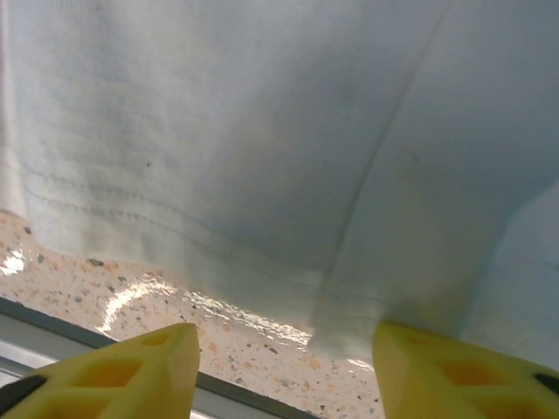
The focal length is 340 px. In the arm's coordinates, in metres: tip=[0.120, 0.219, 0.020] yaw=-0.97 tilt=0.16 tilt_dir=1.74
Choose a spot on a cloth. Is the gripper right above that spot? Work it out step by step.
Cloth: pixel (328, 161)
Going straight down, the gripper lands at: (290, 316)
Error right in the image ≈ 0.010 m
Error up in the image ≈ 0.048 m
Image right, in the arm's axes = (cos(yaw), sin(yaw)) = (cos(-0.97), sin(-0.97)) = (0.565, -0.825)
Image up, in the arm's axes = (-sin(yaw), cos(yaw)) = (0.825, 0.565)
Move = error right · image right + error up · image up = 0.010 · (0.565, -0.825) + 0.048 · (0.825, 0.565) = (0.045, 0.019) m
New position = tip + move = (0.120, 0.219) + (0.045, 0.019) = (0.165, 0.238) m
Distance to move = √(0.045² + 0.019²) = 0.049 m
Lined up (within 0.02 m)? 0.049 ≥ 0.02, so no
